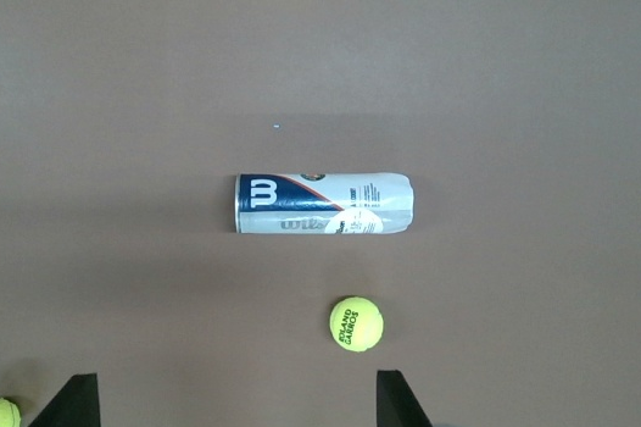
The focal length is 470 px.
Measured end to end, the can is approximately twenty-one centimetres.
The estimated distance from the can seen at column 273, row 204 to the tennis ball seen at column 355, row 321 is eighteen centimetres.
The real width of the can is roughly seven centimetres.
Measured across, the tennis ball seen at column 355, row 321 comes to seven centimetres.
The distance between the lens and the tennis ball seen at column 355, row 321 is fifty-nine centimetres.
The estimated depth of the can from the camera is fifty-five centimetres.
